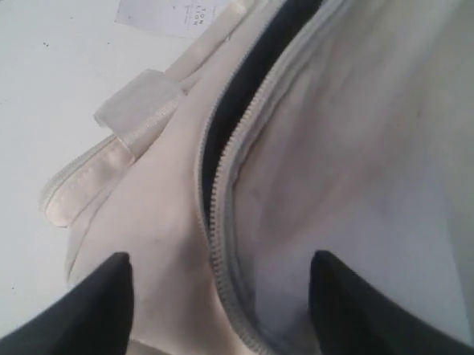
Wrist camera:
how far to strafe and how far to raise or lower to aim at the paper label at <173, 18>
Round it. Left by 4 centimeters, then up by 8 centimeters.
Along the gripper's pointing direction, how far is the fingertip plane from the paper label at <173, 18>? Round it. 33 centimeters.
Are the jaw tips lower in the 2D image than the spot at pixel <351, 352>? No.
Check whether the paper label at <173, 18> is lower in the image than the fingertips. No.
